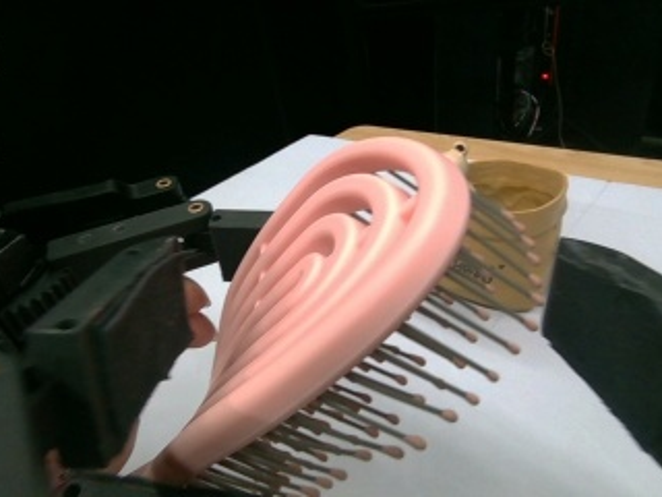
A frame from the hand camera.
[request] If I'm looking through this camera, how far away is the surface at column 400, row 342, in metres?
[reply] ~0.291 m
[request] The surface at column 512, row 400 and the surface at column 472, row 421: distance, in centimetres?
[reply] ~2.5 cm
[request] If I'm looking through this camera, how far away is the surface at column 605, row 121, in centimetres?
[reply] ~163.4 cm
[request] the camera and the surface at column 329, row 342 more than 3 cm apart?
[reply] yes
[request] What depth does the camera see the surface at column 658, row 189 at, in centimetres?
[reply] ~37.8 cm
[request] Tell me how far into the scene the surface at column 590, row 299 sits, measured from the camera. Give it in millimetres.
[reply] ~75 mm
